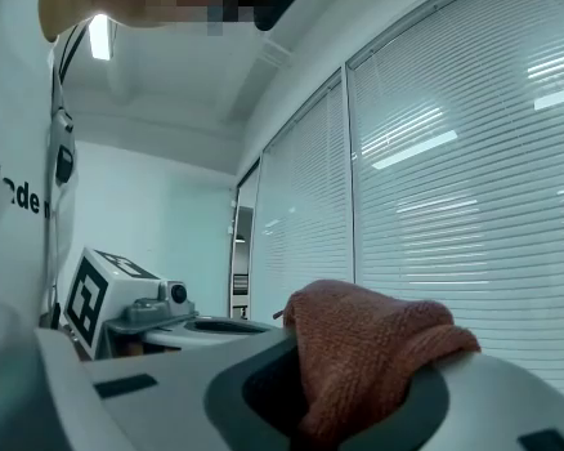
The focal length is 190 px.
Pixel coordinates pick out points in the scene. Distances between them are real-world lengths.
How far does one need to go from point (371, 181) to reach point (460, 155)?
309 millimetres

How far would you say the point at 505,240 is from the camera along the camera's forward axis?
0.801 ft

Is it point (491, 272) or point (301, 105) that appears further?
point (301, 105)

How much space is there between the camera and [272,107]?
1.84 metres

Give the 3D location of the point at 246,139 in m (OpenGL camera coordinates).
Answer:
(-0.513, 1.151, -2.593)

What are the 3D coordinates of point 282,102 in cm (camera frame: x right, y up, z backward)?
(-3.9, 107.2, -157.2)

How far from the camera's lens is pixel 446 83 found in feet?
1.27

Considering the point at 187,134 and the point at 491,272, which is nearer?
the point at 491,272

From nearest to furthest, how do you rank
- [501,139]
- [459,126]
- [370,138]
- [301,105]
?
1. [501,139]
2. [459,126]
3. [370,138]
4. [301,105]

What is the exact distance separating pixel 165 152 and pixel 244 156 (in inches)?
38.99

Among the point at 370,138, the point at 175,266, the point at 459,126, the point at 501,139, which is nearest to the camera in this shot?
the point at 501,139

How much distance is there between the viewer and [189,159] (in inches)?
95.62

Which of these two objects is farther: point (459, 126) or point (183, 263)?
point (183, 263)

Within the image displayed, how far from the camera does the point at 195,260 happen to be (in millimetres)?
2228

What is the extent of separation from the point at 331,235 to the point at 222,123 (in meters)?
2.71

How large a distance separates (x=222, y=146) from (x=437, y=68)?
267.0 cm

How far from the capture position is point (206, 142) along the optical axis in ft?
8.42

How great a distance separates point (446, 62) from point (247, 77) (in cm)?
232.9

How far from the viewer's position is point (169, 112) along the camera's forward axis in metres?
2.41

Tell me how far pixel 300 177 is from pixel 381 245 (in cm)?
66.4

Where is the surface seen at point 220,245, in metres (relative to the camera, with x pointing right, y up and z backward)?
(-0.742, -0.236, -2.392)

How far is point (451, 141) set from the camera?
37.9 centimetres

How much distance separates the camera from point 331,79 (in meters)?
0.95
